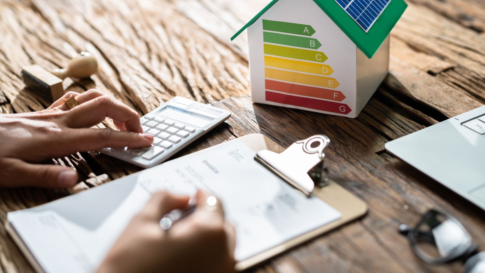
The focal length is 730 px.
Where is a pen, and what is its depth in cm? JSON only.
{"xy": [177, 215], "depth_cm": 59.3}
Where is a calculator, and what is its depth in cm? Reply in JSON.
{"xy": [170, 130], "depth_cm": 76.3}
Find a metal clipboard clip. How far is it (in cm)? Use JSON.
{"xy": [299, 163], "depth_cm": 70.0}
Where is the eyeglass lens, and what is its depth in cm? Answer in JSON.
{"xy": [440, 236], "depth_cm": 62.2}
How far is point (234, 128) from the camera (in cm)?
79.0
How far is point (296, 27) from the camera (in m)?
0.782
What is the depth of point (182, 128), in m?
0.767
